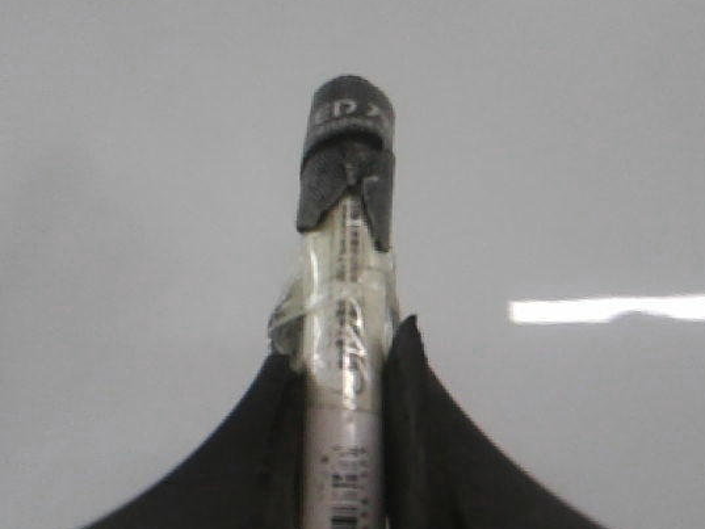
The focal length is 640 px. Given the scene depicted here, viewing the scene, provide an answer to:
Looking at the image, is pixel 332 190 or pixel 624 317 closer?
pixel 332 190

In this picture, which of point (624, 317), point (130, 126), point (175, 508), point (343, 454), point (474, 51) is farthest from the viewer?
point (130, 126)

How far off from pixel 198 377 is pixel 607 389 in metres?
0.196

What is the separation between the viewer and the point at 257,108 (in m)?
0.336

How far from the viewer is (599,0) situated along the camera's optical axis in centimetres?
31.4

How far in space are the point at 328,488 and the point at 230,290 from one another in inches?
9.17

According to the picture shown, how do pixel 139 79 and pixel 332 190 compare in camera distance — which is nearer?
pixel 332 190

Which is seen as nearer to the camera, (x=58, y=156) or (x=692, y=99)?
(x=692, y=99)

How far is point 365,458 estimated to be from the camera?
0.107m

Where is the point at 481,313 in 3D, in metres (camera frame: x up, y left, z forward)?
(-0.023, -0.062, 0.309)

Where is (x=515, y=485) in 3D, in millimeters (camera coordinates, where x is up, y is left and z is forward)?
(-27, -20, 79)

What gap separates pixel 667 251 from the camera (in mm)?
299

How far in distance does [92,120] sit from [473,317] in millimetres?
227

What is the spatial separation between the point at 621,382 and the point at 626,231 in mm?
69

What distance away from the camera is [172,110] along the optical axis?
342 millimetres

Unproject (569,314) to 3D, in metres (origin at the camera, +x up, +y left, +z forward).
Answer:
(-0.023, -0.101, 0.303)

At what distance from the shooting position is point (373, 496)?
0.106m

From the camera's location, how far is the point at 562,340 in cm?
30.2

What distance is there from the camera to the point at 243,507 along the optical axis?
69 mm

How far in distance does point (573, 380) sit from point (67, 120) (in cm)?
29.3

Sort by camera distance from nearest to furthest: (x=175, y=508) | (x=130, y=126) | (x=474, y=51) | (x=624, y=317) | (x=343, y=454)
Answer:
(x=175, y=508) < (x=343, y=454) < (x=624, y=317) < (x=474, y=51) < (x=130, y=126)

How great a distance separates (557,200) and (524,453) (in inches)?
4.70

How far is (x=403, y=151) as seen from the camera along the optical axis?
0.322 meters
